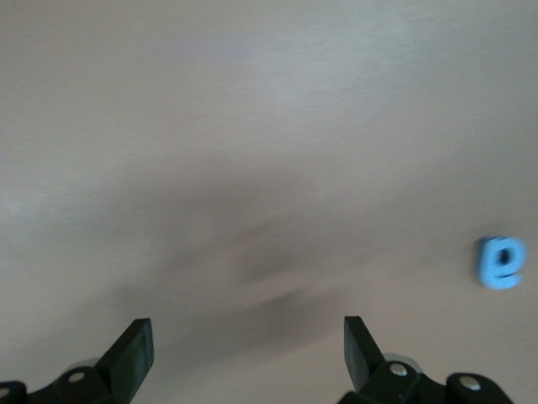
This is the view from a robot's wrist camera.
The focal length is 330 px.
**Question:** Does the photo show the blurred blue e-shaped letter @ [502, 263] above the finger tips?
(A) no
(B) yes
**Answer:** (B)

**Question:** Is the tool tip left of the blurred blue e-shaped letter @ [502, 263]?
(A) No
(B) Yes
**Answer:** (B)

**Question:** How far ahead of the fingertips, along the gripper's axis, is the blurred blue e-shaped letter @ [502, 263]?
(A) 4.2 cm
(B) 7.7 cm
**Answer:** (A)

